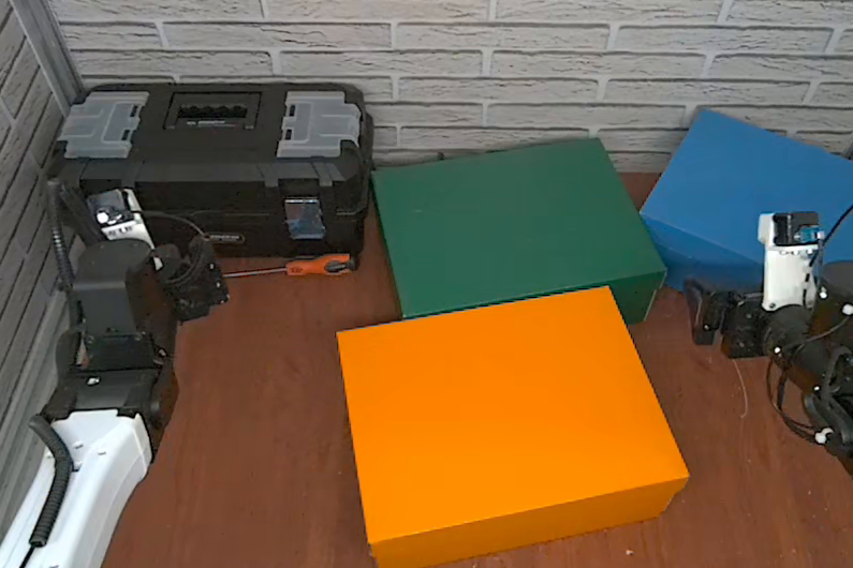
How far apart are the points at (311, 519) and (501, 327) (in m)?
0.310
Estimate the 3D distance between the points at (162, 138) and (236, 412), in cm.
37.2
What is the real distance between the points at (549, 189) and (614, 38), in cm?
23.9
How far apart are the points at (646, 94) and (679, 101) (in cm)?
5.2
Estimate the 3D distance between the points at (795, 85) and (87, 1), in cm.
100.5
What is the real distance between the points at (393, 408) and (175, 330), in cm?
25.6
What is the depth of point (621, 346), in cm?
89.7
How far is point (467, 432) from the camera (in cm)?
83.1
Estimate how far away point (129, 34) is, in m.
1.078
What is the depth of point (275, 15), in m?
1.058
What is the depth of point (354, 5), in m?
1.048
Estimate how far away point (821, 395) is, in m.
0.620
